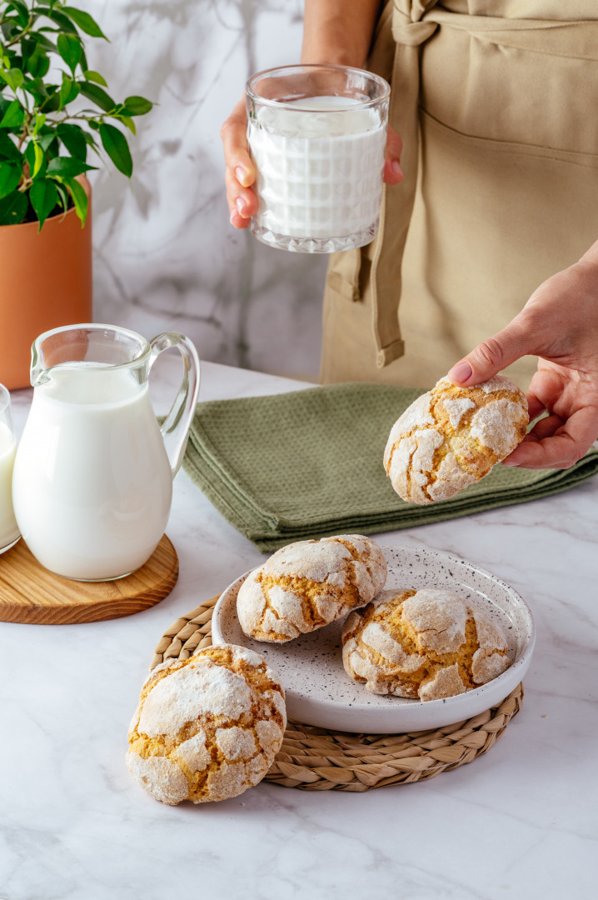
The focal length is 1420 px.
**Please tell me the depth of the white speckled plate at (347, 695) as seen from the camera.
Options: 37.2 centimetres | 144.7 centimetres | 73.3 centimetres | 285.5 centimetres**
73.3 centimetres

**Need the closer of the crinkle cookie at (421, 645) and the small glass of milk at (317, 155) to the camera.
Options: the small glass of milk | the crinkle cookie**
the crinkle cookie

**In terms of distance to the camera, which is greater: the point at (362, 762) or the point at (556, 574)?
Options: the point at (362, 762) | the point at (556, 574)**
the point at (556, 574)

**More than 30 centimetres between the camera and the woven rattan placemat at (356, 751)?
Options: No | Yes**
Yes

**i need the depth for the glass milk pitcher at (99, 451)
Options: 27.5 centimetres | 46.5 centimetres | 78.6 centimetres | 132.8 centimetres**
78.6 centimetres

